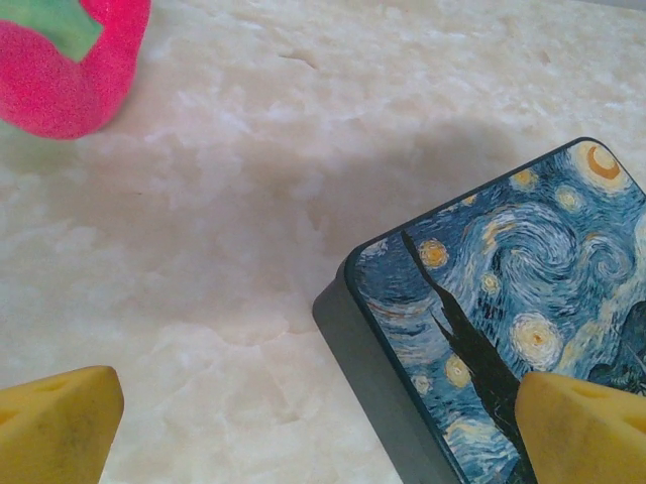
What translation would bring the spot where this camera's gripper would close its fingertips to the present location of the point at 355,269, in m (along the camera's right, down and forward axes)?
(0.015, -0.025, 0.063)

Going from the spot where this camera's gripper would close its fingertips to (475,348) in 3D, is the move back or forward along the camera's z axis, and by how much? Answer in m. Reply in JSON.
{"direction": "forward", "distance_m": 0.061}

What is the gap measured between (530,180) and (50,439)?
206 millimetres

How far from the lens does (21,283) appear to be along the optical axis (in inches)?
7.74

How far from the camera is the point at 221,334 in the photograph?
209 mm

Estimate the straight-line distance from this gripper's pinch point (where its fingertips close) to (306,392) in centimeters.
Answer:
12.2

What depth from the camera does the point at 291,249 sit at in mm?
234

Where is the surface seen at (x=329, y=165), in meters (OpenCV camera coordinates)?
(0.009, -0.052, 0.261)

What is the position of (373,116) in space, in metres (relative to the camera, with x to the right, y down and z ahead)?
(0.041, -0.092, 0.284)

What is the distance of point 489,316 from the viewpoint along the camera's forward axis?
0.16m

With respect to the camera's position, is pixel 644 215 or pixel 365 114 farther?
pixel 365 114

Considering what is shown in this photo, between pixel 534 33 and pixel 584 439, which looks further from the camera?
pixel 534 33

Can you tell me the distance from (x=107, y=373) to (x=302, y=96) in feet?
0.76

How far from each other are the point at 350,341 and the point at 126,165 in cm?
16.3

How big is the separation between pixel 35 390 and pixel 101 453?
0.02m

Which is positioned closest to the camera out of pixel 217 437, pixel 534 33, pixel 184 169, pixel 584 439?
pixel 584 439

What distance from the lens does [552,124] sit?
0.32 meters

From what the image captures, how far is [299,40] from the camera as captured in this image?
0.967 feet

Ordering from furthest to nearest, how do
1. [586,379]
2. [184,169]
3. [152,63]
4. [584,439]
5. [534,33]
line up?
[534,33]
[152,63]
[184,169]
[586,379]
[584,439]

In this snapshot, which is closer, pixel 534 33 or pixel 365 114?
pixel 365 114

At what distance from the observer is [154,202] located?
22.7 cm

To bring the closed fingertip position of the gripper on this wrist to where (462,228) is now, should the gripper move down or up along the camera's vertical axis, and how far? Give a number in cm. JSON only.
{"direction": "up", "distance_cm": 4.2}

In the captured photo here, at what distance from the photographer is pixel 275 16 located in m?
0.30

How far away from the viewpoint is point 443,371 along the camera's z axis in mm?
149

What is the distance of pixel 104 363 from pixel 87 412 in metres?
0.12

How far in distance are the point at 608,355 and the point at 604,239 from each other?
0.06 meters

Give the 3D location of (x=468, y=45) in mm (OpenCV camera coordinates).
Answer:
(130, -170, 335)
